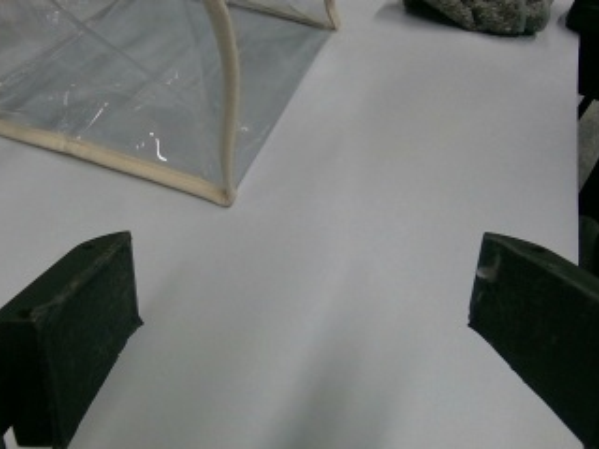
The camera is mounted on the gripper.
| shallower of the surface at [218, 365] and the surface at [545, 274] | the surface at [545, 274] |
| the surface at [167, 266] depth estimate | 8.2 inches |
| the surface at [330, 234] distance to camera | 9.3 inches |
| sensor-to-surface at [115, 206] distance | 8.9 inches |
